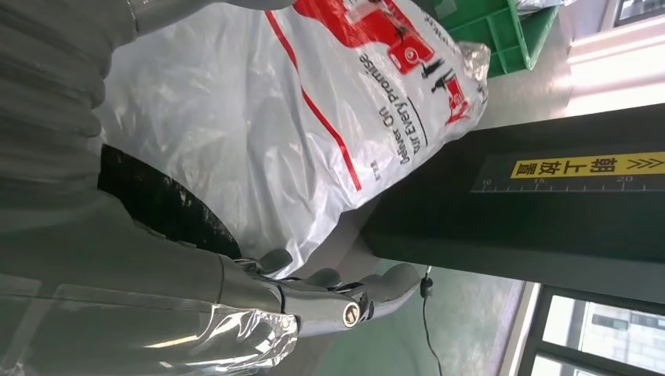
### How far does the spot at pixel (356,229) lie from the point of view of this shot, in inches? Format: JSON
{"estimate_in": 12.6}

### From the camera's point of view, which is nearer: the spot at pixel (461,177) or the spot at pixel (544,211)? Format: JSON
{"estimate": "spot at pixel (544,211)"}

### Does the spot at pixel (608,209) lie beyond 20 inches of the camera? Format: JSON
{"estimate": false}

### Is the spot at pixel (480,150) nearer than 5 inches to the camera or not? Format: JSON
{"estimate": false}

### 60 inches: is the spot at pixel (546,334) farther than that from the camera? Format: JSON
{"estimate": true}

### What depth does the camera see the spot at pixel (577,130) at, in inches? Format: JSON
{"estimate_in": 10.6}

### Can you measure the spot at pixel (480,150) to the spot at pixel (461,177), in inches? Format: JSON
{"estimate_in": 1.5}

